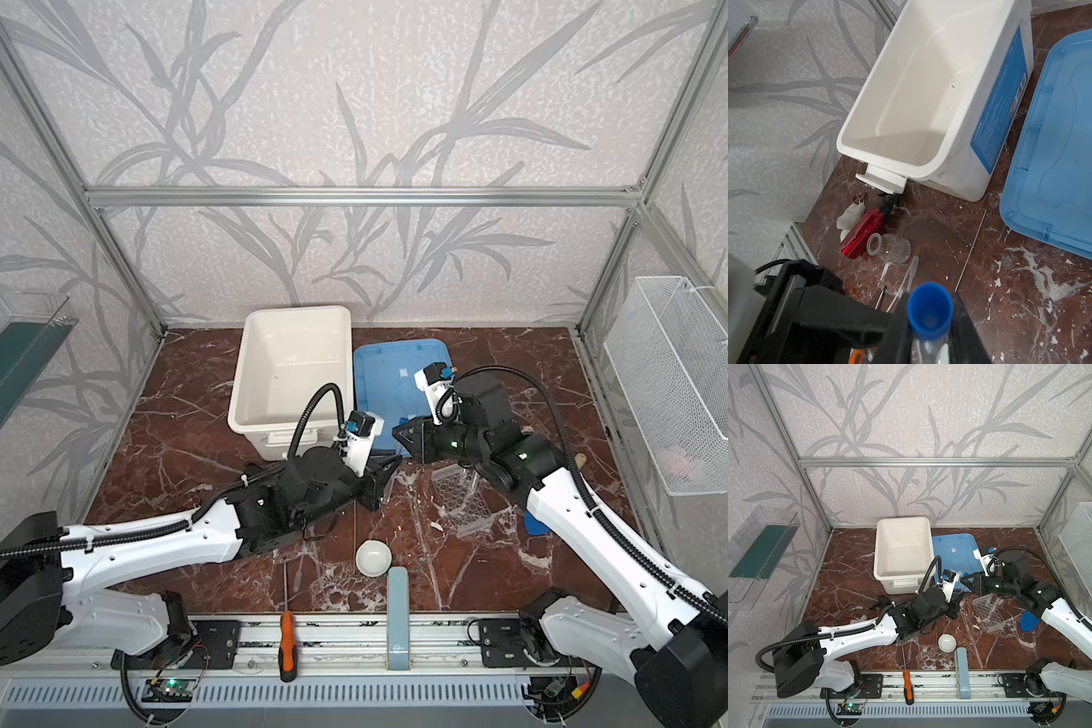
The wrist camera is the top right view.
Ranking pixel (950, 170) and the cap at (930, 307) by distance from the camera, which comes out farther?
pixel (950, 170)
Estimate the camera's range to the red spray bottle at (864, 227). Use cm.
44.7 centimeters
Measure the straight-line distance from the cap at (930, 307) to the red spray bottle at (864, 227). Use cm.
38.7 centimeters
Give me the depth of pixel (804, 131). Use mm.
682 millimeters
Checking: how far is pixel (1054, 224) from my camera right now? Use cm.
26.2 centimeters
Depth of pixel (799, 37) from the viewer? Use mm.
606 millimeters
